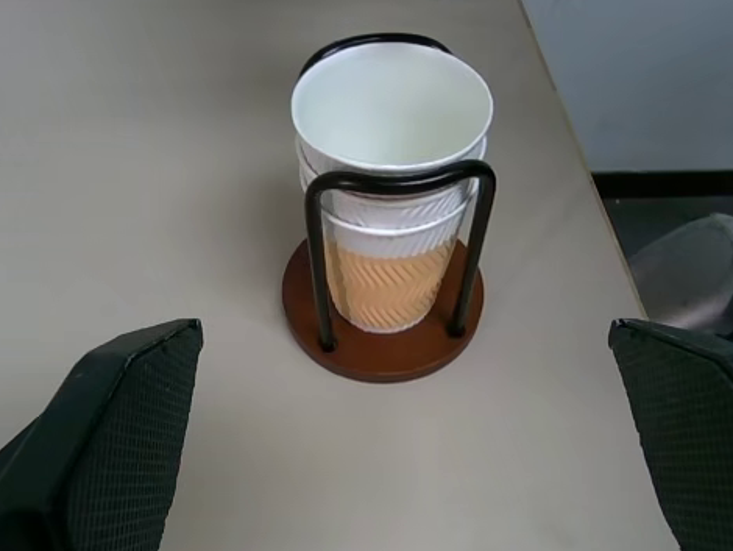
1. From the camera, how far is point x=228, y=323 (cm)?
Around 31.3 centimeters.
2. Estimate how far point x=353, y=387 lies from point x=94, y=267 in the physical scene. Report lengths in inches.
Around 6.4 inches.
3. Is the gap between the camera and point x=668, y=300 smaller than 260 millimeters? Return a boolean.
False
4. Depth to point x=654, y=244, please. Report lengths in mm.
Around 534 millimeters.
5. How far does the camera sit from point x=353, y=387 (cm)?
Around 29.2 centimeters.
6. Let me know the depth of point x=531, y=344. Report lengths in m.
Around 0.306 meters.
